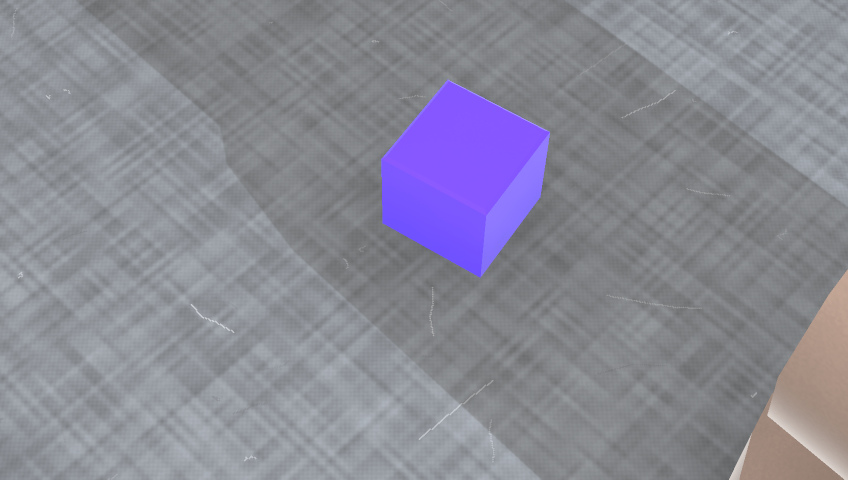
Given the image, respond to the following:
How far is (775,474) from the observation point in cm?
31.7

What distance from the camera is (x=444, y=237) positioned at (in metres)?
0.379

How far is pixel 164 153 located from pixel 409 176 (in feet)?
0.271

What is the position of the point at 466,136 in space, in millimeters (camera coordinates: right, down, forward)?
(11, -27, 371)

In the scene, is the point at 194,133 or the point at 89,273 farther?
the point at 194,133

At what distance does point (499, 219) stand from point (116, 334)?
0.106 meters

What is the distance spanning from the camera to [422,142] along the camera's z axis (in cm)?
36.9

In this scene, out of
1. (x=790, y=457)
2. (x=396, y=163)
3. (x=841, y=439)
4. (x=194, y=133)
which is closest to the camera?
(x=841, y=439)

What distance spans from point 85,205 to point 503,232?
0.118 m

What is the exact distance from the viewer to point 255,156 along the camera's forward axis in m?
0.406

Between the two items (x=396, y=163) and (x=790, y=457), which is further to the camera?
(x=396, y=163)

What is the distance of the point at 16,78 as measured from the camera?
42.1cm

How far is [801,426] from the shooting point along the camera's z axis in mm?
258

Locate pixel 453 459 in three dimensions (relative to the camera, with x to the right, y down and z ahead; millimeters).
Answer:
(7, 56, 355)

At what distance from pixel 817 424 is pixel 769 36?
0.691 feet

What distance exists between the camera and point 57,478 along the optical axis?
13.82 inches

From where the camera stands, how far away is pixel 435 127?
372mm

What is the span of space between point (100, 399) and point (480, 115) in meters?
0.124

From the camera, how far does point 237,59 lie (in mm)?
426

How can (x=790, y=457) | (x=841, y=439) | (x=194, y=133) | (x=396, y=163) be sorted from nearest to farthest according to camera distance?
(x=841, y=439) → (x=790, y=457) → (x=396, y=163) → (x=194, y=133)

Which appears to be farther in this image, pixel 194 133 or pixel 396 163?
pixel 194 133

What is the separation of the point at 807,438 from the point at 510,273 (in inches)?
5.39

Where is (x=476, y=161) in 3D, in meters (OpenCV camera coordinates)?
(0.014, -0.021, 0.366)
